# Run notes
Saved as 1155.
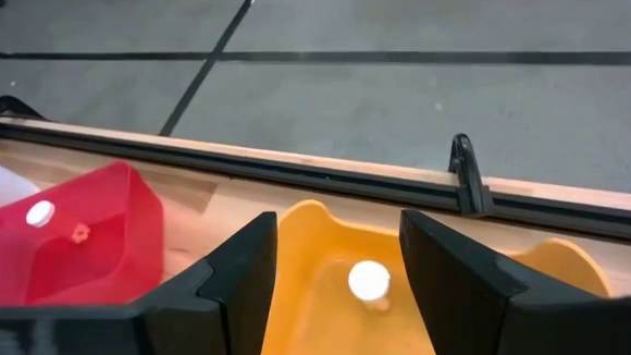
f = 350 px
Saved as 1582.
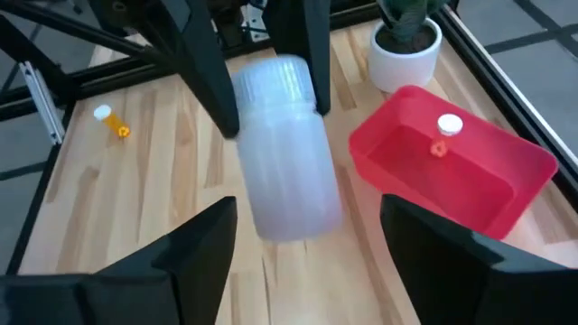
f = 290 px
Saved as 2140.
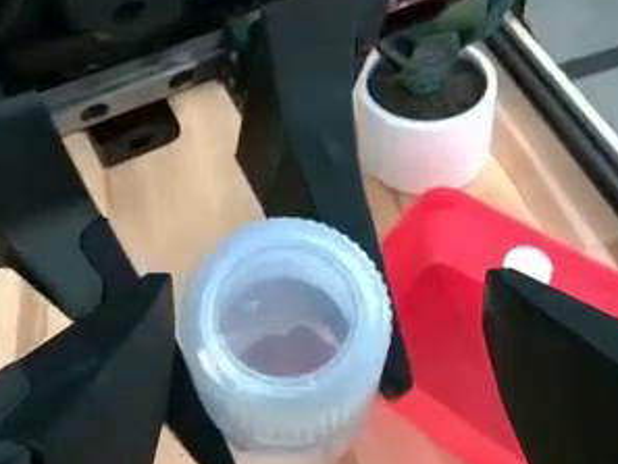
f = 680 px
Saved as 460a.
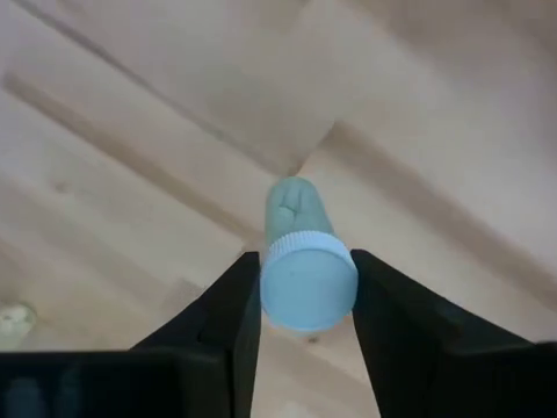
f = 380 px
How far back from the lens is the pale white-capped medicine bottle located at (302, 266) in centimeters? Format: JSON {"result_cm": 9.2}
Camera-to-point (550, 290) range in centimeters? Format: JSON {"result_cm": 21.9}
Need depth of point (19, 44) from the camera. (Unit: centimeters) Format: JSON {"result_cm": 18.8}
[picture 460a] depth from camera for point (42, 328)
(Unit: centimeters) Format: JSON {"result_cm": 25.3}
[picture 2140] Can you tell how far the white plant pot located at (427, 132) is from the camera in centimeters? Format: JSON {"result_cm": 45.7}
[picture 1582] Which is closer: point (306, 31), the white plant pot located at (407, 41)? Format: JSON {"result": "point (306, 31)"}
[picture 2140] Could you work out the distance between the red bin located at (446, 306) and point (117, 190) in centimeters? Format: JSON {"result_cm": 27.3}
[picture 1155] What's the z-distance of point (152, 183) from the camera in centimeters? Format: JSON {"result_cm": 42.5}
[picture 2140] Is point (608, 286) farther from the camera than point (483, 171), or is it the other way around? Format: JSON {"result": "point (483, 171)"}
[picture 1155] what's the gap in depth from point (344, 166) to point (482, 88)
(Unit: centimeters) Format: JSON {"result_cm": 101.2}
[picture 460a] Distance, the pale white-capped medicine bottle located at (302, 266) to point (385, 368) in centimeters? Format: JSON {"result_cm": 2.9}
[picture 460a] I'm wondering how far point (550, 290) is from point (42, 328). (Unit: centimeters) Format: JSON {"result_cm": 32.1}
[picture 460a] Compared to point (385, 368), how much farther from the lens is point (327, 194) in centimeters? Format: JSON {"result_cm": 12.6}
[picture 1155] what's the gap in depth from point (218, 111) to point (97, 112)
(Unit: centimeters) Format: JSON {"result_cm": 27.0}
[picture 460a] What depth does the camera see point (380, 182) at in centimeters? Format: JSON {"result_cm": 20.2}
